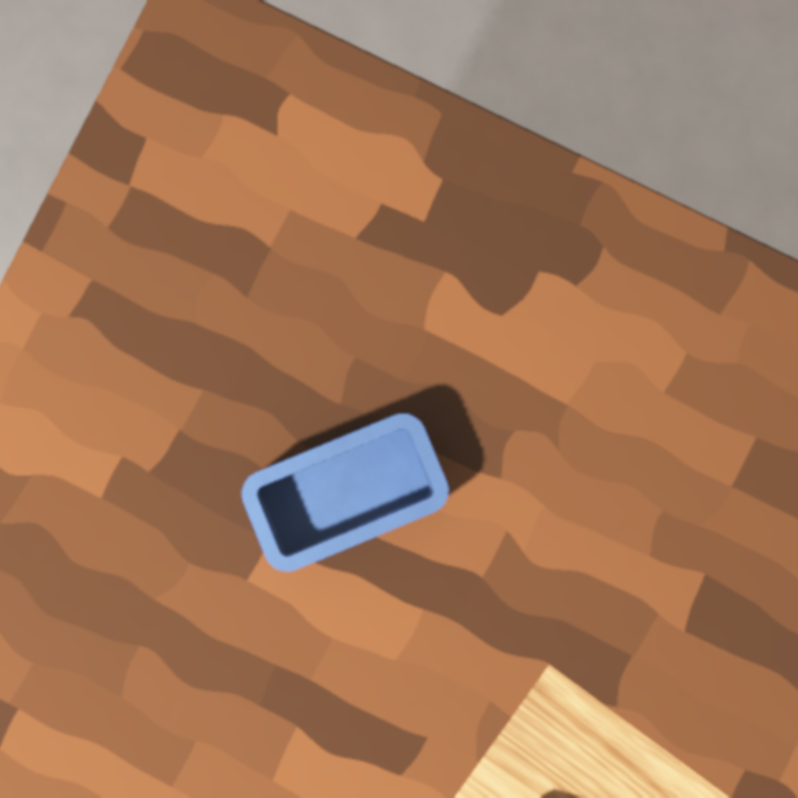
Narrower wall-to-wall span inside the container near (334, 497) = 4.4 centimetres
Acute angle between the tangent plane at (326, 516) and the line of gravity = 90°
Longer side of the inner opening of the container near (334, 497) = 9.8 centimetres
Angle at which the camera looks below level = 86°
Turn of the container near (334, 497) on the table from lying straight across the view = 23°
